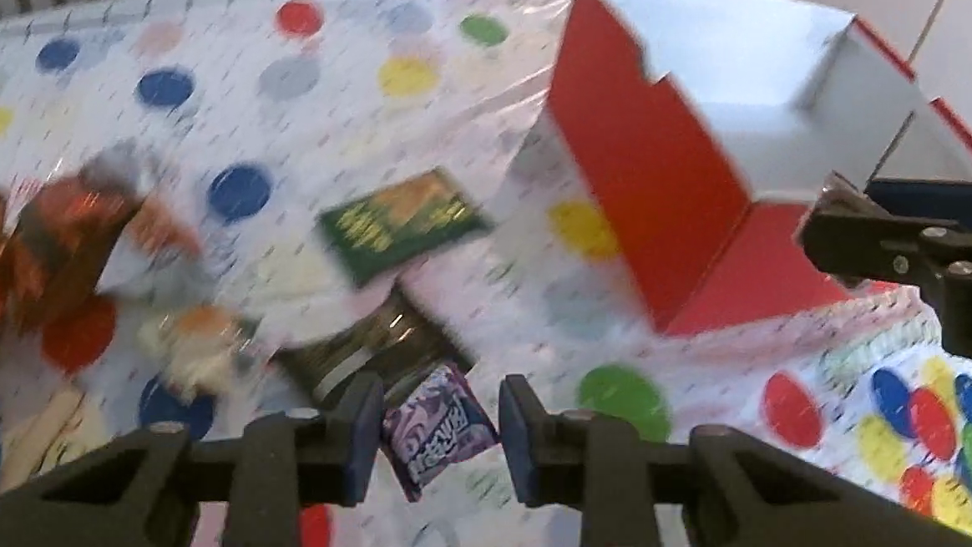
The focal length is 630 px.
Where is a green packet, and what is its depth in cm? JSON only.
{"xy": [404, 224], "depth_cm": 33.3}
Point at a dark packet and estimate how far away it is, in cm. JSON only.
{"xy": [373, 350], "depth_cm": 26.4}
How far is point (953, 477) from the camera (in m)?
0.27
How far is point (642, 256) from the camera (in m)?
0.33
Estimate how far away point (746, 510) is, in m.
0.07
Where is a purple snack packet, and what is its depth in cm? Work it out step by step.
Pixel: (437, 427)
Opposite edges: (390, 458), (477, 399)
Size in the image = √((477 - 390)² + (458 - 399)²) = 105 px
Actual size ≈ 2.5 cm
Distance = focal length × actual size / size in the image = 630 × 2.5 / 105 = 15.0 cm
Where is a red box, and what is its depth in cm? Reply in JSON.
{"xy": [633, 174], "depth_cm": 33.1}
